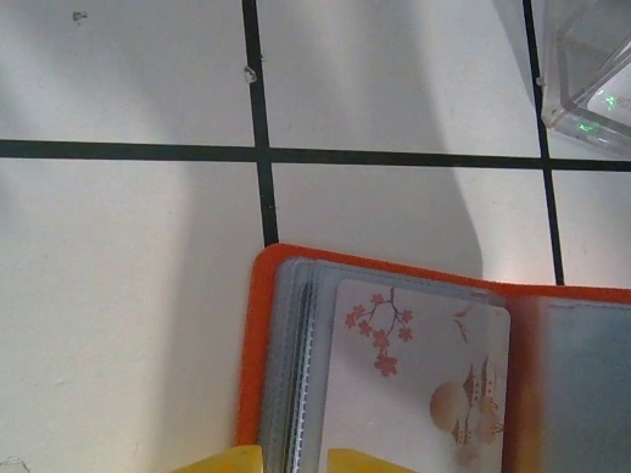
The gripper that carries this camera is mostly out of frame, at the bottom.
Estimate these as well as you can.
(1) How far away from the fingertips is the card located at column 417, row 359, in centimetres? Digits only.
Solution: 4.7
